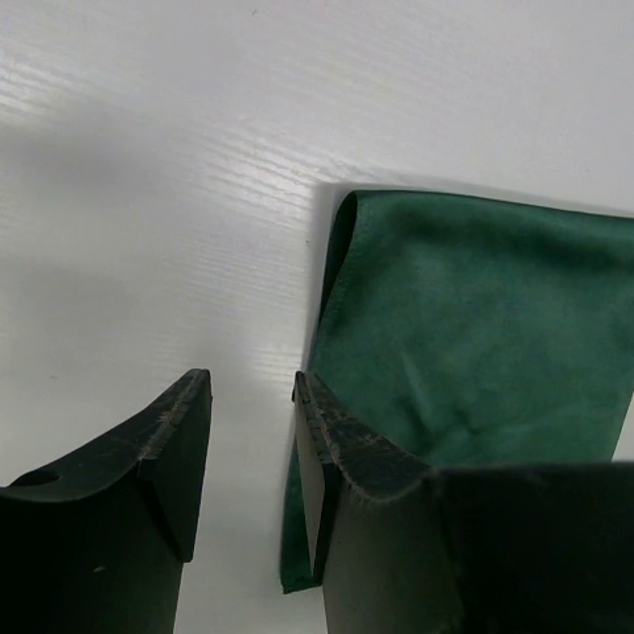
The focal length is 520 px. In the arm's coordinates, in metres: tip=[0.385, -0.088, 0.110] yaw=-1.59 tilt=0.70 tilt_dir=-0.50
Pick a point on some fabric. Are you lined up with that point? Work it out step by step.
Fabric: pixel (484, 333)
Spot straight below the gripper: (180, 303)
Error right in the picture ≈ 0.182 m
Error up in the picture ≈ -0.037 m
Picture right, in the arm's axes = (cos(yaw), sin(yaw)) = (cos(-1.59), sin(-1.59)) = (-0.019, -1.000)
Picture up, in the arm's axes = (-sin(yaw), cos(yaw)) = (1.000, -0.019)
Move = error right · picture right + error up · picture up = 0.182 · (-0.019, -1.000) + (-0.037) · (1.000, -0.019) = (-0.040, -0.181) m
Target = tip + move = (0.385, -0.088) + (-0.040, -0.181) = (0.345, -0.269) m
Distance to move = √((-0.040)² + (-0.181)²) = 0.185 m
Lined up (within 0.02 m)? 0.185 ≥ 0.02, so no
